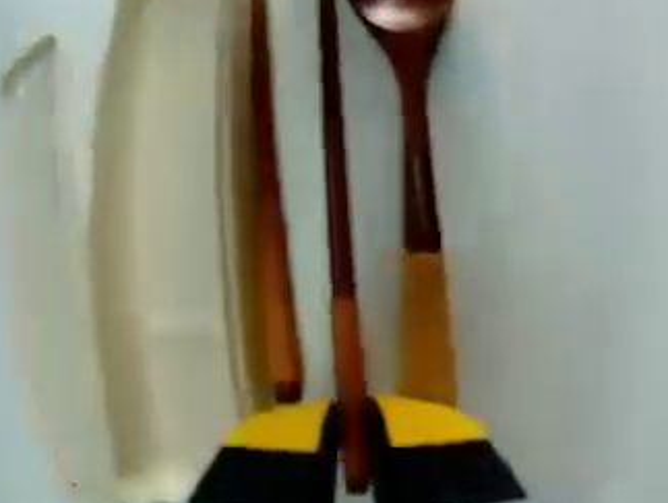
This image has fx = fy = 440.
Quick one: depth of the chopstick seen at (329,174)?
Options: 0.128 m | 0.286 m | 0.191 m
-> 0.128 m
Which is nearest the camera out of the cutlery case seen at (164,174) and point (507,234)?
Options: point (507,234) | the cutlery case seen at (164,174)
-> point (507,234)
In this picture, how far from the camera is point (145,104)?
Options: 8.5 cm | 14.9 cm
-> 14.9 cm
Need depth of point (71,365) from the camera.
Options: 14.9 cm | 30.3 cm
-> 14.9 cm
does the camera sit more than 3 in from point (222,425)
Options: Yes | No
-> Yes
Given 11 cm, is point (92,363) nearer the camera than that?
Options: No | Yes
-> No
